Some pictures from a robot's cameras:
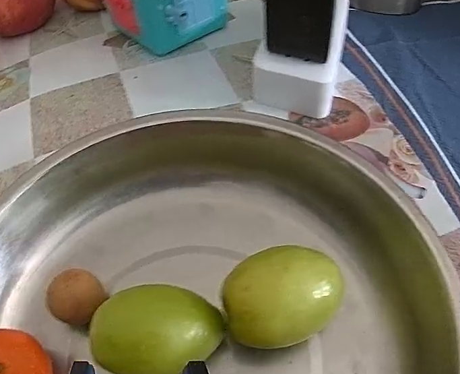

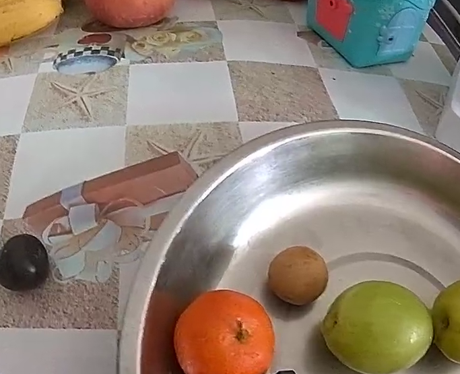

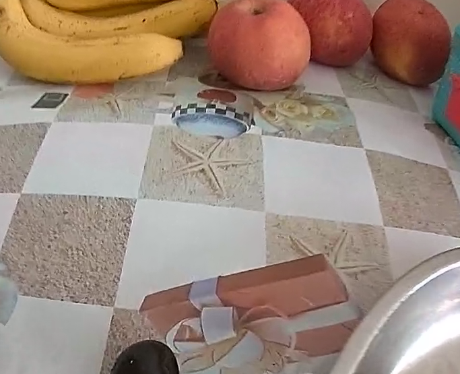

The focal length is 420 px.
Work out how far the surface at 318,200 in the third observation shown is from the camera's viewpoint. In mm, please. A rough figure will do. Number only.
222

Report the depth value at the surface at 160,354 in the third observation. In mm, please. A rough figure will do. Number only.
138

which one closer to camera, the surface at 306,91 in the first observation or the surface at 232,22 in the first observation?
surface at 306,91 in the first observation

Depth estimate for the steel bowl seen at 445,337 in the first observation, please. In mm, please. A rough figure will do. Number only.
145

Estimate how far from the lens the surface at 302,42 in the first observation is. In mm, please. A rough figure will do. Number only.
224

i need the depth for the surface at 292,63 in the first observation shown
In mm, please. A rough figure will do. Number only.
237

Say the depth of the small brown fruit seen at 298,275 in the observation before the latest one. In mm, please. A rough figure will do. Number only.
171

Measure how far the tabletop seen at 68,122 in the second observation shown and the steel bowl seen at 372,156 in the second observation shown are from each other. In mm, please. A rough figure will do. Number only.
177

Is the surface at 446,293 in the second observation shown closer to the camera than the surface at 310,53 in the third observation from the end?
yes

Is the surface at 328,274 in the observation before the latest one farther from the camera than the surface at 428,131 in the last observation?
no

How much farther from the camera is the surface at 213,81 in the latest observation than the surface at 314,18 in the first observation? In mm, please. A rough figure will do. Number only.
91

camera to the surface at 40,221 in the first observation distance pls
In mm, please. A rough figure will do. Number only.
189

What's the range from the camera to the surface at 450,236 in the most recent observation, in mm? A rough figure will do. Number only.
217

